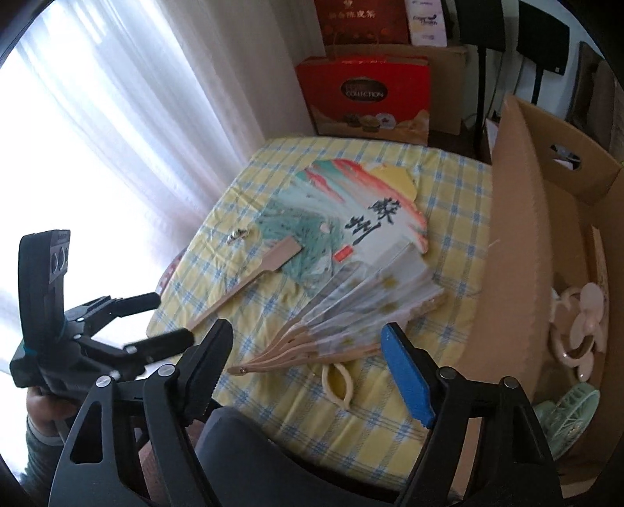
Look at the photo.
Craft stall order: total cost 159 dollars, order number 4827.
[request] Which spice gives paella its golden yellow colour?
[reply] Saffron
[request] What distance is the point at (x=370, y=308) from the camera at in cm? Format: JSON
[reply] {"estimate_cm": 20.8}
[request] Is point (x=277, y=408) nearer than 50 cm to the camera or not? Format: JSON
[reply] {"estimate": true}
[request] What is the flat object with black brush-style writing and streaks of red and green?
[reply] It is a painted hand fan.
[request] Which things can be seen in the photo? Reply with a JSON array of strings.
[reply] ["checked tablecloth", "hand fans", "red boxes", "open cardboard box", "sheer curtain", "black gripper"]
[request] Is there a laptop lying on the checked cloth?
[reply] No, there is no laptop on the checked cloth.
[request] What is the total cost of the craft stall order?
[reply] The total cost is 159 dollars.
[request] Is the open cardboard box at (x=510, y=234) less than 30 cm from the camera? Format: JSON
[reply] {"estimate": true}
